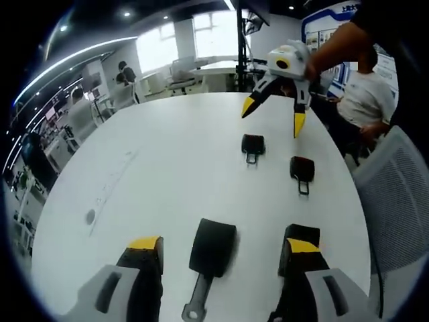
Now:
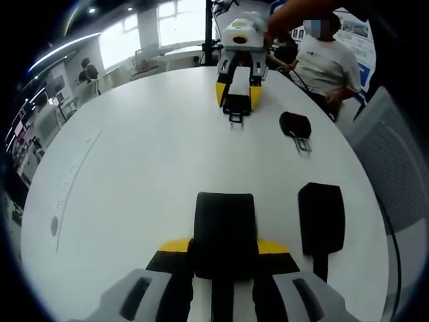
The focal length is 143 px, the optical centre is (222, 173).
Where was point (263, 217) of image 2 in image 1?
[250, 243]
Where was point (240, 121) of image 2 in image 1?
[255, 161]
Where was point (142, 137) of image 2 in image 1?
[174, 162]
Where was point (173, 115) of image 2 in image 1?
[202, 146]
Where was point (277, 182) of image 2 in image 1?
[269, 219]
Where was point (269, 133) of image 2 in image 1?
[276, 174]
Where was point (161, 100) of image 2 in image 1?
[193, 126]
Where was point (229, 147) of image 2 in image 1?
[240, 184]
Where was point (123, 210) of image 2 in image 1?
[153, 218]
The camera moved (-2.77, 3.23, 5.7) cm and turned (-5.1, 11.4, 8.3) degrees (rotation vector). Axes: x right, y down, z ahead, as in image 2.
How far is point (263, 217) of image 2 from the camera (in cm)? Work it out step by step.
In image 1: (250, 243)
Lens distortion: too large to triangulate
Depth by eye ≈ 13.8 cm
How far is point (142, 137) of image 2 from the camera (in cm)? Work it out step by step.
In image 1: (174, 162)
Lens distortion: too large to triangulate
Depth by eye ≈ 21.6 cm
